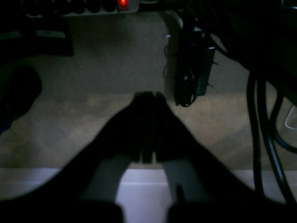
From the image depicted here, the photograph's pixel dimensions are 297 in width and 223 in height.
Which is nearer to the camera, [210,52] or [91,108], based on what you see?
[210,52]

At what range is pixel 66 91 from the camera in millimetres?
736

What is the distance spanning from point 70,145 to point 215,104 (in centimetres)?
82.5

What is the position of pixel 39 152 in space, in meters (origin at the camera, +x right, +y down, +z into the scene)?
(-0.670, 0.252, 1.008)

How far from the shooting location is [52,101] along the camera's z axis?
30.25 inches

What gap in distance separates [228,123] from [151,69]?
51.8 centimetres

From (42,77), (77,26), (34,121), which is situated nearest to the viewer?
(77,26)

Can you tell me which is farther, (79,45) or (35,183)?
(35,183)

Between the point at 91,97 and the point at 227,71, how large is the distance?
1.973 feet

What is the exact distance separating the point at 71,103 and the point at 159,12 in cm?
54.3

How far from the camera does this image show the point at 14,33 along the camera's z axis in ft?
1.701

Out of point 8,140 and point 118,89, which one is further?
point 8,140

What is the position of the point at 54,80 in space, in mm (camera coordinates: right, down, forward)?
(-396, -133, 700)

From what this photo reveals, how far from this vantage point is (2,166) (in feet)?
3.715

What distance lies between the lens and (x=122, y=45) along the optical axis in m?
0.608

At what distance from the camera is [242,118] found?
0.881 meters

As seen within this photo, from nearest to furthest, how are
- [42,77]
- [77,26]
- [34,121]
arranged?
[77,26] < [42,77] < [34,121]

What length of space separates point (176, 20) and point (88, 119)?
0.596 meters

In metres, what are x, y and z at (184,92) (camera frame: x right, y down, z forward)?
(0.151, -0.080, 0.708)

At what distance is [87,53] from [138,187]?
86.9 cm

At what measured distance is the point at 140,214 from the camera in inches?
39.46

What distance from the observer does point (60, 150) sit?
39.11 inches

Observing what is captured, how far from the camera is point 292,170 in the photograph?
119.1cm
